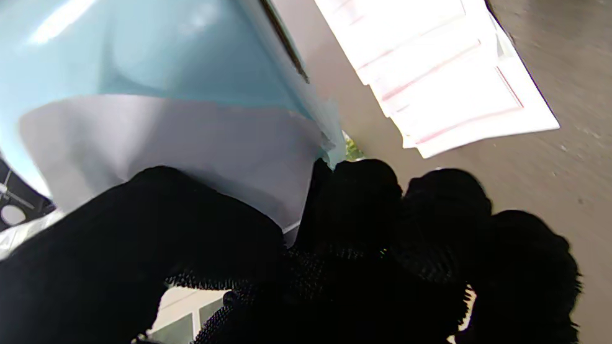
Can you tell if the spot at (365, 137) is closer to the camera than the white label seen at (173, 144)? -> no
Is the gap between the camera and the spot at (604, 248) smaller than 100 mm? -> no
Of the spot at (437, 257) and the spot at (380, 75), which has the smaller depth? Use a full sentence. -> For the spot at (437, 257) versus the spot at (380, 75), closer to the camera is the spot at (437, 257).
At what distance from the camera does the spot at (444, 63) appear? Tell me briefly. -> The depth of the spot at (444, 63) is 249 mm.
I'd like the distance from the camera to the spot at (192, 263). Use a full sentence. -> Seen from the camera, the spot at (192, 263) lies at a depth of 72 mm.
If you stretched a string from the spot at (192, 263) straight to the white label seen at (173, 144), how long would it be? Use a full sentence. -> The spot at (192, 263) and the white label seen at (173, 144) are 31 mm apart.
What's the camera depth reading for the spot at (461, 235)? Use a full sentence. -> Measured from the camera, the spot at (461, 235) is 76 mm away.
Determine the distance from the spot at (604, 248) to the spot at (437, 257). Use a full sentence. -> Going straight from the spot at (604, 248) to the spot at (437, 257) covers 201 mm.
